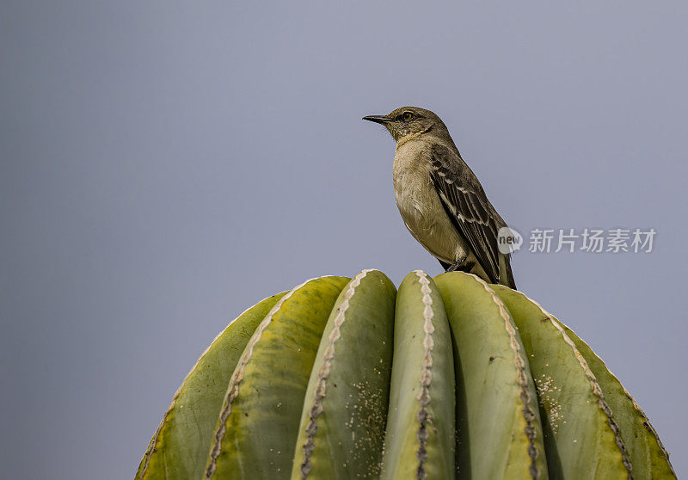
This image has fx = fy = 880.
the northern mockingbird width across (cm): 6
